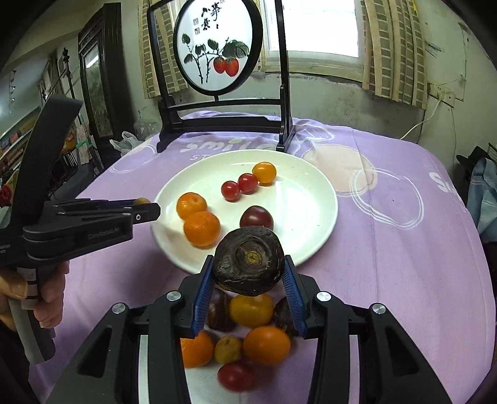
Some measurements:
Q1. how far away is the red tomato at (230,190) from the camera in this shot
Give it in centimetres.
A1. 27.3 centimetres.

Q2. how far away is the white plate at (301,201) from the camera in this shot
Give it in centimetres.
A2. 27.3 centimetres.

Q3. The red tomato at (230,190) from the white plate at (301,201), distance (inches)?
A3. 4.1 inches.

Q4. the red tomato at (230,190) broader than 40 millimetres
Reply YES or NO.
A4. NO.

